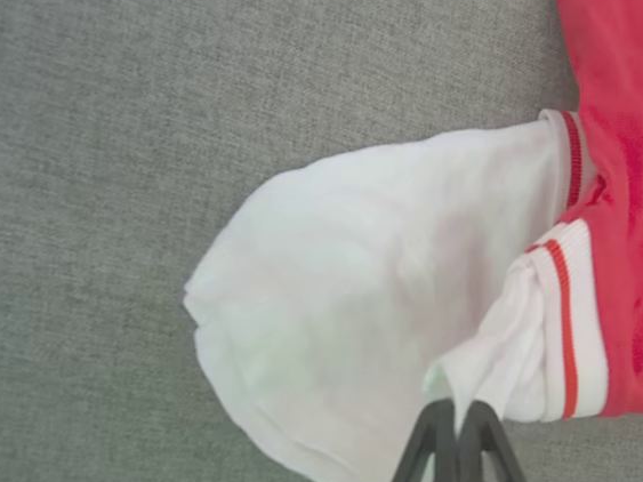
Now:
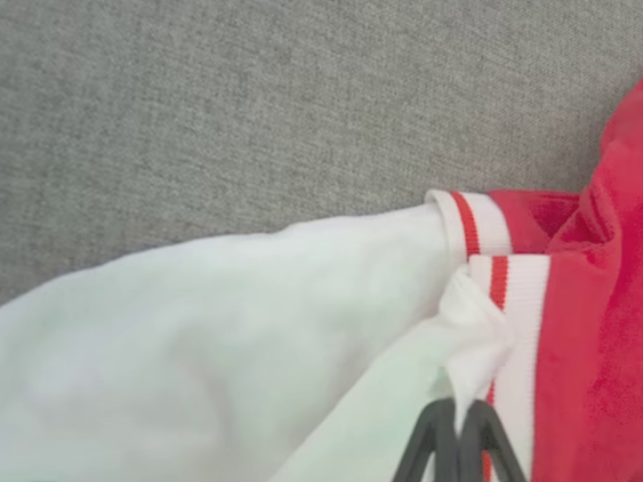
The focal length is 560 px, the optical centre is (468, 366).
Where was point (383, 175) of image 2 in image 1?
[515, 90]
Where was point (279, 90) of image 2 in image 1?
[439, 15]
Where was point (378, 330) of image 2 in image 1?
[505, 215]
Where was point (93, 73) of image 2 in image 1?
out of view
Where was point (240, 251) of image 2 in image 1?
[406, 142]
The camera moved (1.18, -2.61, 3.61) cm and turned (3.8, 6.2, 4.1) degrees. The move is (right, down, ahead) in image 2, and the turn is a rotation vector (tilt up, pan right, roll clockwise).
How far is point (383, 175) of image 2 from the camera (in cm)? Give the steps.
Same point in image 1: (515, 90)
Lens distortion: small
Without the rotation = (515, 90) rotated by (-3.8, -6.2, -4.1) degrees = (436, 135)
Disparity in x = 436 - 383 = 53 px
Pixels from centre = 436 - 468 = -32 px
Depth = (focal length · move right - pixels from centre · move ahead) / disparity = (560 · 1.18 - (-32) · 3.61) / 53 = (660.8 - (-115.52)) / 53 = 776.32 / 53 = 14.6 cm
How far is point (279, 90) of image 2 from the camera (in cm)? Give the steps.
Same point in image 1: (439, 15)
Lens distortion: small
Without the rotation = (439, 15) rotated by (-3.8, -6.2, -4.1) degrees = (357, 65)
Disparity in x = 357 - 279 = 78 px
Pixels from centre = 357 - 468 = -111 px
Depth = (focal length · move right - pixels from centre · move ahead) / disparity = (560 · 1.18 - (-111) · 3.61) / 78 = (660.8 - (-400.71)) / 78 = 1061.51 / 78 = 13.6 cm
